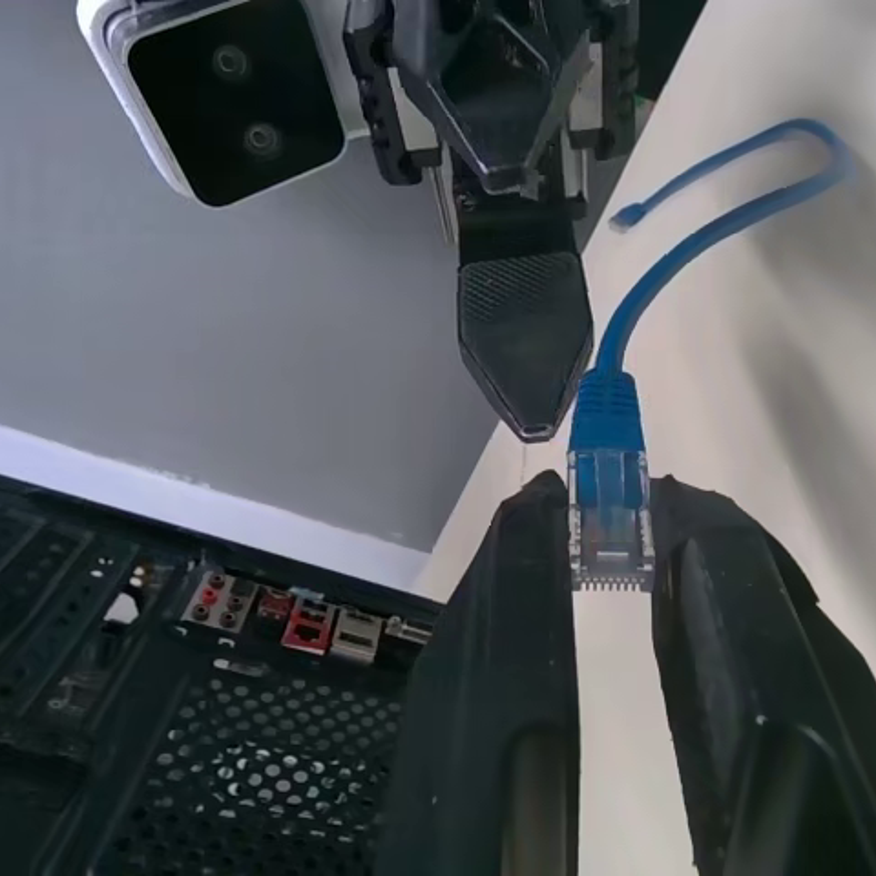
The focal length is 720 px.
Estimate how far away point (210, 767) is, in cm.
24.3
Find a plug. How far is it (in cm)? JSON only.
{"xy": [612, 542], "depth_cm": 9.0}
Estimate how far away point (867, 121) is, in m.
0.235
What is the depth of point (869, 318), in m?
0.204
